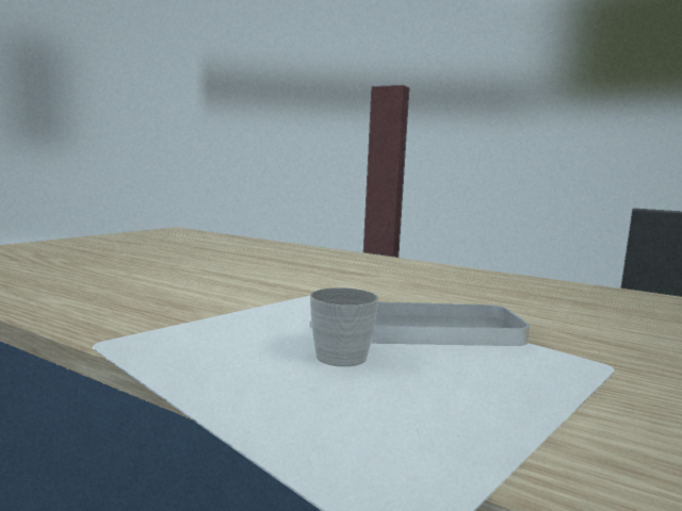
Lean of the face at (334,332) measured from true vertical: 7°
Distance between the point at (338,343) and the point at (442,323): 7.3 inches
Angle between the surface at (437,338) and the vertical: 0°
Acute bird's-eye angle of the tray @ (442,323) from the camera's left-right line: 3°
